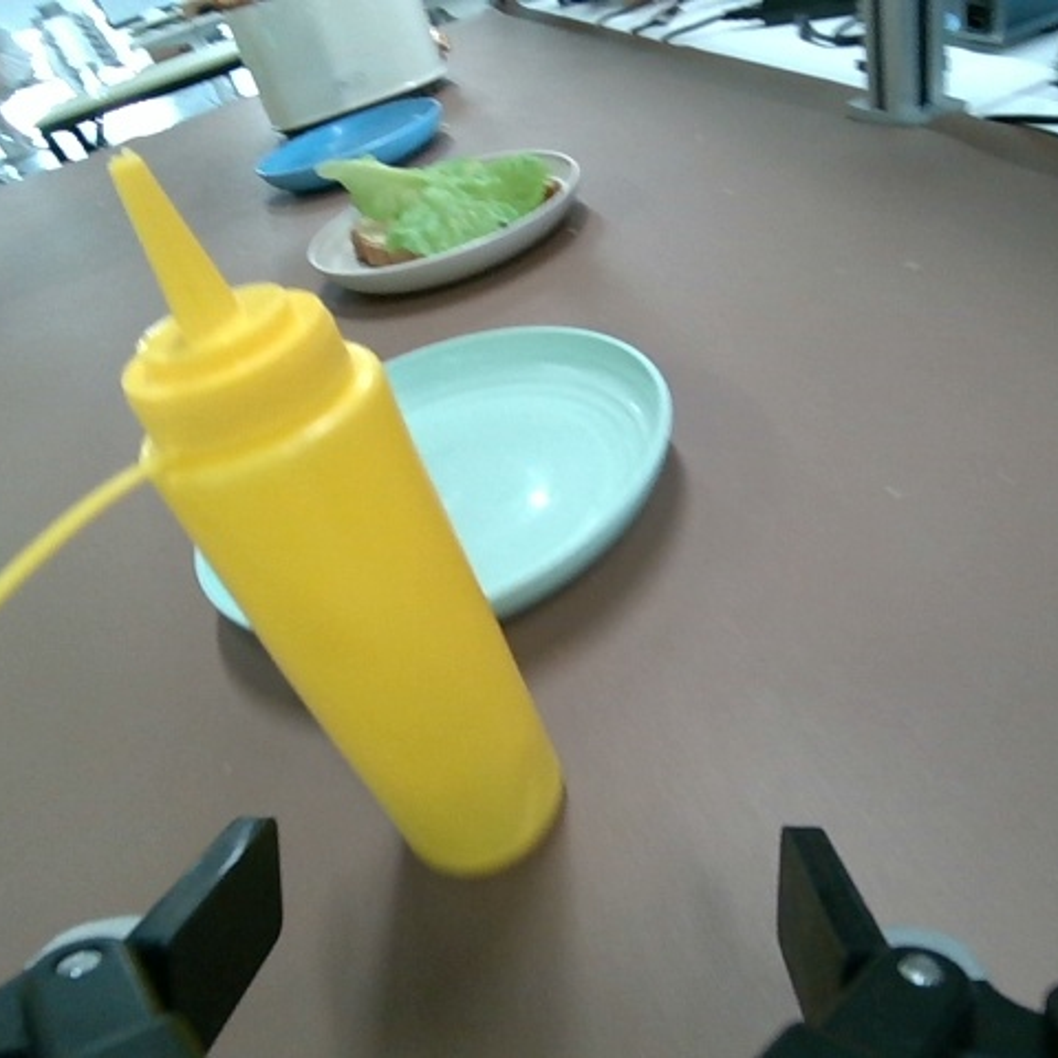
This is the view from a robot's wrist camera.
Query: For the yellow squeeze bottle near (283, 457), is its width over 0.02 m?
Result: Yes
Query: Please determine how far apart the yellow squeeze bottle near (283, 457) and the mint-green plate near (541, 424) are. [meters]
Result: 0.240 m
Query: So how far away from us is the yellow squeeze bottle near (283, 457) in this picture? [meters]
Result: 0.141 m
